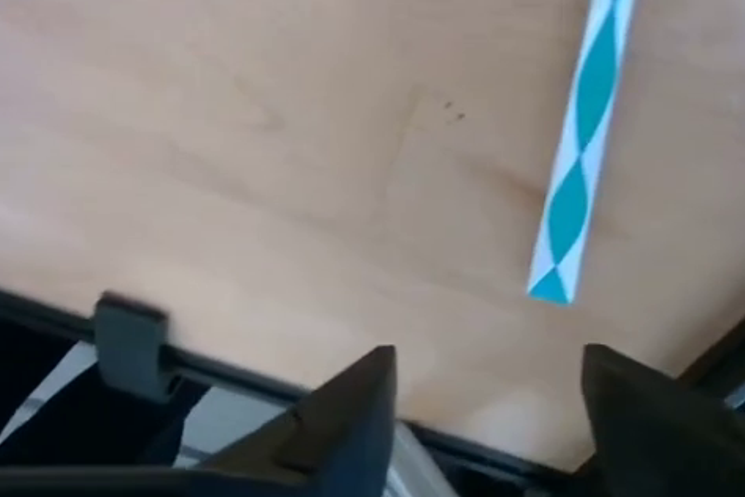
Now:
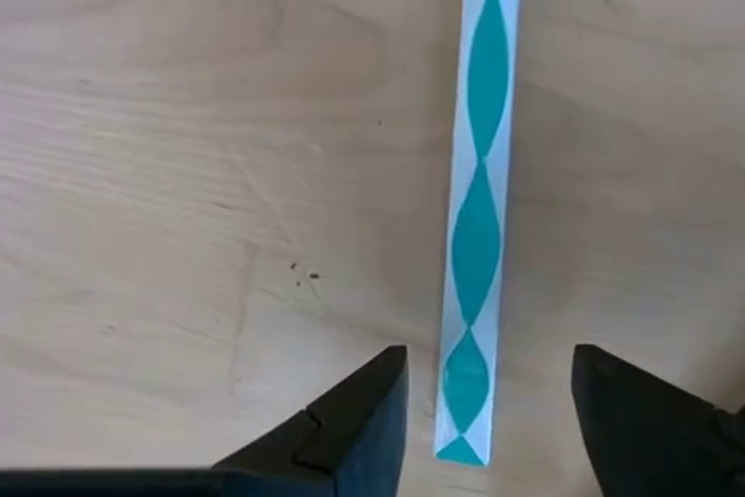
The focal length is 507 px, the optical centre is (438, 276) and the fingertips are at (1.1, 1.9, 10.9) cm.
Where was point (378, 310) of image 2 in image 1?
[502, 156]
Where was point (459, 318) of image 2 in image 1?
[574, 147]
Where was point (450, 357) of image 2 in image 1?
[558, 189]
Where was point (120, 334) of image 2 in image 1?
[297, 161]
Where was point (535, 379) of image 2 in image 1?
[621, 235]
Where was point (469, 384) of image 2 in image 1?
[570, 212]
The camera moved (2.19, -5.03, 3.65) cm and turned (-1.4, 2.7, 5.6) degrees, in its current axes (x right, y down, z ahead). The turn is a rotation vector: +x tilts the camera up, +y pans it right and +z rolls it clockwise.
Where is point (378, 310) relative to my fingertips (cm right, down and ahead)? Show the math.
In image 1: (502, 156)
Lens distortion: small
Without the rotation = (502, 156) rotated by (1.4, -2.7, -5.6) degrees = (466, 139)
Parallax in y = 139 - 310 = -171 px
Pixels from centre = 139 - 276 = -137 px
Depth = (focal length * move down - pixels from centre * move ahead) / parallax = (507 * (-5.03) - (-137) * 3.65) / (-171) = (-2550.21 - (-500.05)) / (-171) = -2050.16 / (-171) = 12.0 cm
Right of the camera = (x - centre x) * depth / focal length = (378 - 438) * 12.0 / 507 = -1.4 cm
Down from the camera = (y - centre y) * depth / focal length = (310 - 276) * 12.0 / 507 = 0.8 cm
From the fingertips = (right, down, depth) - fingertips = (-1.4, 0.8, 12.0) - (1.1, 1.9, 10.9) = (-2.5, -1.1, 1.1) cm
Between the fingers? maybe
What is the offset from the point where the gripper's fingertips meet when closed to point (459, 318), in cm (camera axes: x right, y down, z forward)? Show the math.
In image 1: (574, 147)
Lens distortion: small
Without the rotation = (574, 147) rotated by (1.4, -2.7, -5.6) degrees = (536, 124)
Parallax in y = 124 - 318 = -194 px
Pixels from centre = 124 - 276 = -152 px
Depth = (focal length * move down - pixels from centre * move ahead) / parallax = (507 * (-5.03) - (-152) * 3.65) / (-194) = (-2550.21 - (-554.8)) / (-194) = -1995.41 / (-194) = 10.3 cm
Right of the camera = (x - centre x) * depth / focal length = (459 - 438) * 10.3 / 507 = 0.4 cm
Down from the camera = (y - centre y) * depth / focal length = (318 - 276) * 10.3 / 507 = 0.9 cm
From the fingertips = (right, down, depth) - fingertips = (0.4, 0.9, 10.3) - (1.1, 1.9, 10.9) = (-0.7, -1.0, -0.6) cm
Between the fingers? maybe
